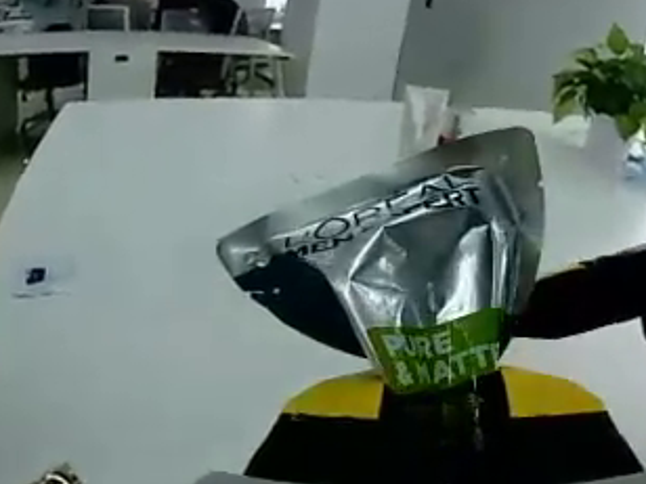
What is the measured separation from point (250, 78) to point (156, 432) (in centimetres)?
329.6

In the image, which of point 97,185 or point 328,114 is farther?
point 328,114

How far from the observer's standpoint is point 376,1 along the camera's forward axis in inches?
104.72

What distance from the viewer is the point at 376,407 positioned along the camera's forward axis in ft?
0.32

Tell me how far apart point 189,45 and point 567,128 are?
207.1 centimetres

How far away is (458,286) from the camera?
3.86 inches

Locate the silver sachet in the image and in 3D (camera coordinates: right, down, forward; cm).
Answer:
(414, 246), at (2.2, 0.1, 10.6)

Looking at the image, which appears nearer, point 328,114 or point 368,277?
point 368,277

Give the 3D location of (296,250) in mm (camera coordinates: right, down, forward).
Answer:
(-7, 2, 110)

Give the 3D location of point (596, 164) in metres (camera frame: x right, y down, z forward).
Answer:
(0.687, -0.183, 0.954)

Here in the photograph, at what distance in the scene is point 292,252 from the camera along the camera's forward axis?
110 mm

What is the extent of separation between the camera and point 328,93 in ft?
9.52

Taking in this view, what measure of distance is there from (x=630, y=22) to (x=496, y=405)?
9.273 ft

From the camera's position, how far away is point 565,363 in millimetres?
342

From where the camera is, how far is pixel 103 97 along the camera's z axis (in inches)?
82.28

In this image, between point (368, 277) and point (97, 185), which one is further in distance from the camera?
point (97, 185)

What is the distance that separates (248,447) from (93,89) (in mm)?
2313

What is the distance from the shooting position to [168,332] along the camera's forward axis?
35.3cm
